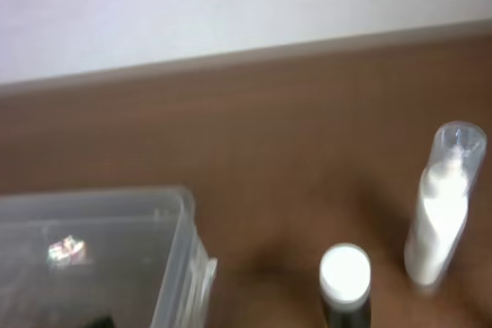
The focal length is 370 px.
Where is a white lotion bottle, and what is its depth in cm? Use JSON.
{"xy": [459, 141], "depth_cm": 22.4}
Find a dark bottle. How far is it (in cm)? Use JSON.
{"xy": [344, 263], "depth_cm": 21.4}
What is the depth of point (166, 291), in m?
0.237
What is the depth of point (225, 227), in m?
0.381
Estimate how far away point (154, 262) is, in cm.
36.5
